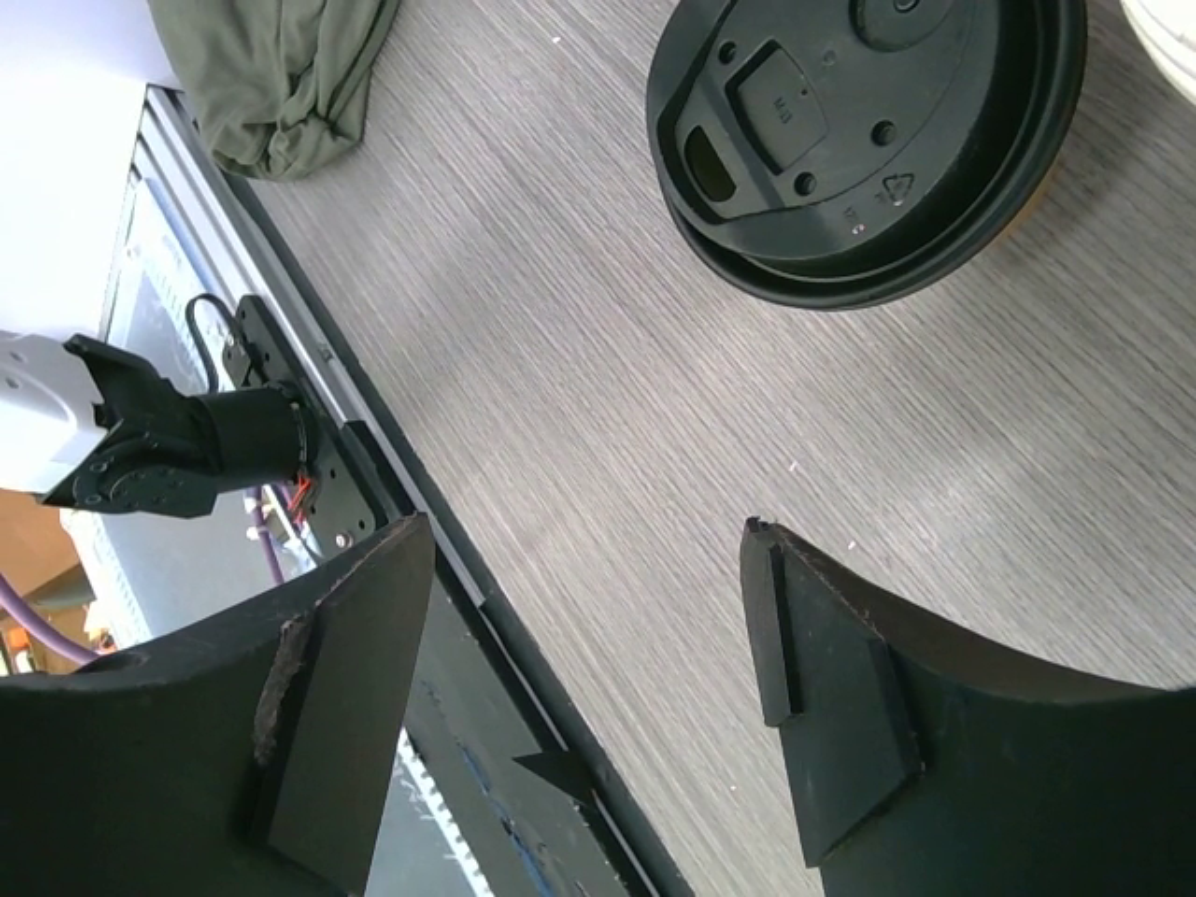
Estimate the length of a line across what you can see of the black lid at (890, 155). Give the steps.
True size ≈ 7.9 cm
Opposite edges: (651, 155), (1056, 155)
Apparent size = 1056 - 651 = 405 px
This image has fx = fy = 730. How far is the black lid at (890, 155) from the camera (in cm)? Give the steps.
Distance = focal length × true size / apparent size = 730 × 7.9 / 405 = 14.2 cm
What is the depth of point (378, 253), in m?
0.408
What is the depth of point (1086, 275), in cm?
20.2
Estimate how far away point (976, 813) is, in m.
0.062
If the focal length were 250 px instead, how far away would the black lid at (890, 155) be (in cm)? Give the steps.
Distance = focal length × true size / apparent size = 250 × 7.9 / 405 = 4.9 cm
